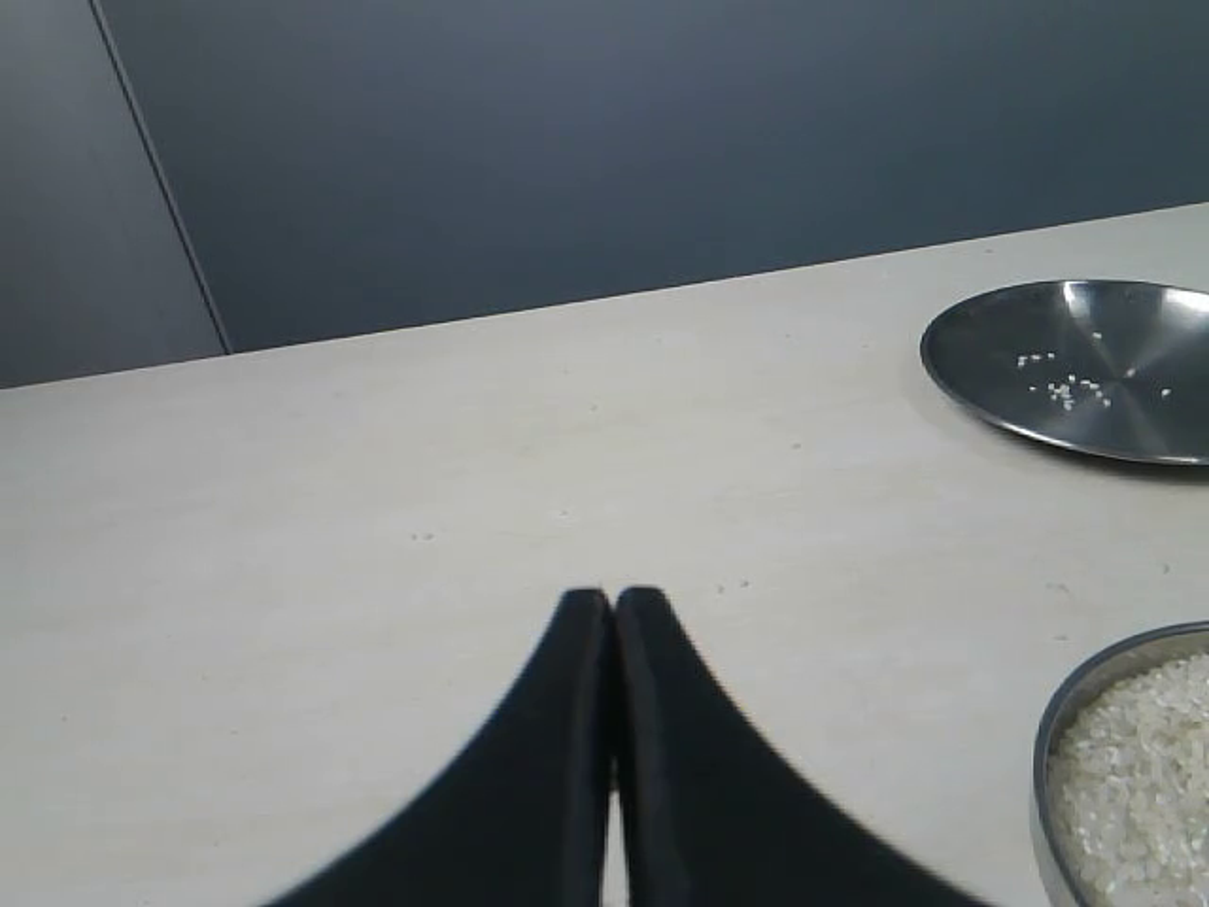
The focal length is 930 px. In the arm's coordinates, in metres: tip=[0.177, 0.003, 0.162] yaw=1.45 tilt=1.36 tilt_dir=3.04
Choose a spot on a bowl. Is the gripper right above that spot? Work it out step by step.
Bowl: pixel (1140, 652)
Going straight down, the gripper lands: below the image
Error right in the image ≈ 0.141 m
Error up in the image ≈ 0.105 m
Image right, in the arm's axes = (cos(yaw), sin(yaw)) = (cos(1.45), sin(1.45)) = (0.121, 0.993)
Image up, in the arm's axes = (-sin(yaw), cos(yaw)) = (-0.993, 0.121)
Move = error right × image right + error up × image up = 0.141 × (0.121, 0.993) + 0.105 × (-0.993, 0.121) = (-0.087, 0.153) m
Target = tip + move = (0.177, 0.003) + (-0.087, 0.153) = (0.090, 0.156) m
Distance to move = √((-0.087)² + 0.153²) = 0.176 m
Lined up (within 0.02 m)? 0.176 ≥ 0.02, so no
